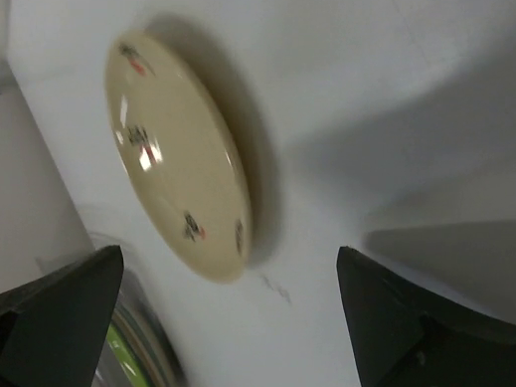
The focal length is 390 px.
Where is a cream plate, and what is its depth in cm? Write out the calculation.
Location: (173, 140)
Edge pixels: (127, 33), (233, 279)
Apparent size = sqrt((233 - 127)**2 + (279 - 33)**2) = 268 px
Physical size ~ 14.6 cm
Distance = focal length * physical size / apparent size = 390 * 14.6 / 268 = 21.2 cm
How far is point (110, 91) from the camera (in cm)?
25.6
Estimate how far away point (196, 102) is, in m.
0.185
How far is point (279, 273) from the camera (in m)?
0.210
